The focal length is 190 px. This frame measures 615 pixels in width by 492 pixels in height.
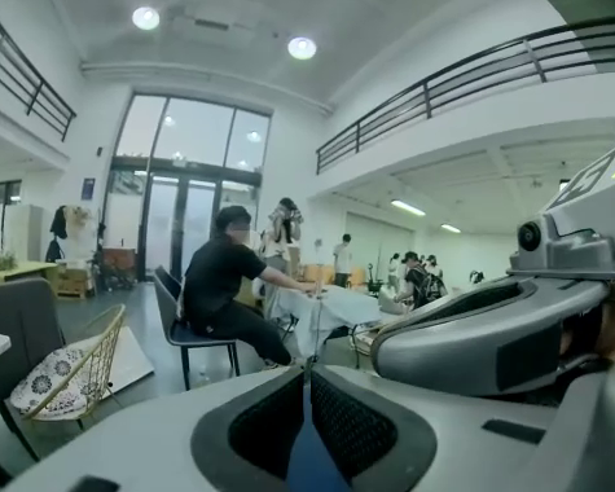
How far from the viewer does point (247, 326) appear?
1.131m

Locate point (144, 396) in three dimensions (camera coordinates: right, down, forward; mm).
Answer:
(-1040, 930, 790)

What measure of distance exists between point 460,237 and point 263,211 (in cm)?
582.6

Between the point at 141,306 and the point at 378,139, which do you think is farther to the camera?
the point at 378,139

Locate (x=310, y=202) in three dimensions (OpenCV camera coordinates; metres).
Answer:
(0.068, -1.095, 4.909)

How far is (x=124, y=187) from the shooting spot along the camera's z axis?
10.702 feet

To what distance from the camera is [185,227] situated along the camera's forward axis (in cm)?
394.1

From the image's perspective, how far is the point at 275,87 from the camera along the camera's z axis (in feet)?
13.065

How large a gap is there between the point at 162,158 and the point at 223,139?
1.458 meters

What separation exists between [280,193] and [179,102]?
3.372m

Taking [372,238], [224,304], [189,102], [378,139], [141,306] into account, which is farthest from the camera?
[372,238]

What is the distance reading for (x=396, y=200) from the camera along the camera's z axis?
403.4cm

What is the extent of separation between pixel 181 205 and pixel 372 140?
13.399 ft

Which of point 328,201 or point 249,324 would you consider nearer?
point 249,324

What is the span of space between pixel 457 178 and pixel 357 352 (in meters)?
3.279

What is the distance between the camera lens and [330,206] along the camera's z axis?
16.974 ft

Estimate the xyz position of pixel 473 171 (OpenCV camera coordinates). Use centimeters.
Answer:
(259.1, -123.5, 251.0)

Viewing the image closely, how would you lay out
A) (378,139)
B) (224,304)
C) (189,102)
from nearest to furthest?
(224,304), (378,139), (189,102)

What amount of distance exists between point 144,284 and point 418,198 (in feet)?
21.335

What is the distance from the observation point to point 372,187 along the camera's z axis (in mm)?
4234

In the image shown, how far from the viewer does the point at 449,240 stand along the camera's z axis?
218.32 inches

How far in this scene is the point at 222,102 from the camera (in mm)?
4082
